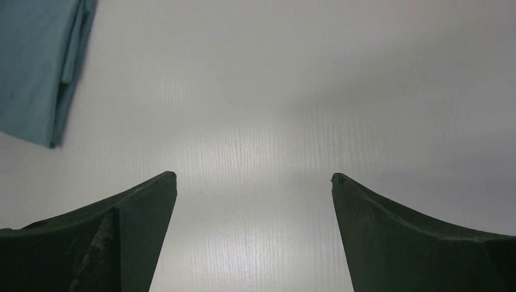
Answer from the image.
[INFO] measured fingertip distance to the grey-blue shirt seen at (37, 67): 417 mm
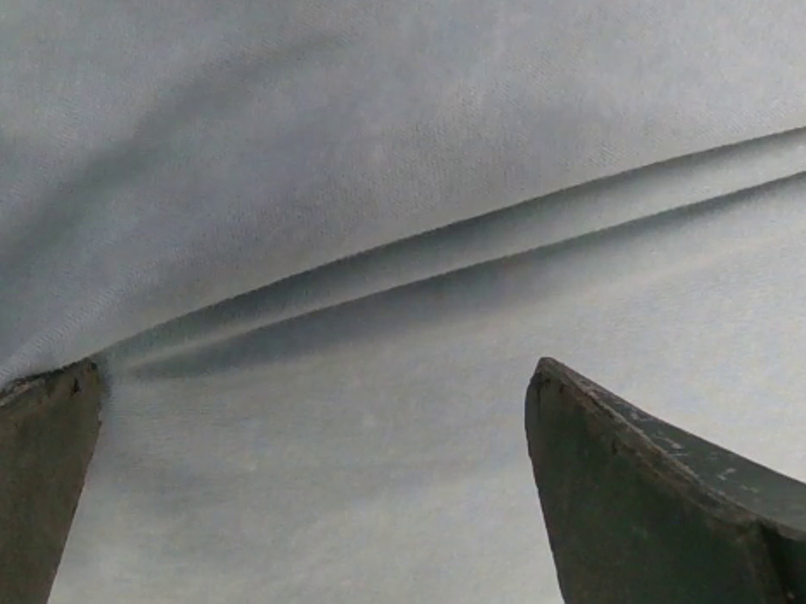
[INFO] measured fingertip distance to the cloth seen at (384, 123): 51 mm
